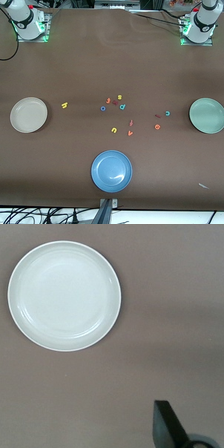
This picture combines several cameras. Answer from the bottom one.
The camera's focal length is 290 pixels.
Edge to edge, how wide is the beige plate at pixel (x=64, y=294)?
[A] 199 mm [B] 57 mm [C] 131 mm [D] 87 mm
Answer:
A
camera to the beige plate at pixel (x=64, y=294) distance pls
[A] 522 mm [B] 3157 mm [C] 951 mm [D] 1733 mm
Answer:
A
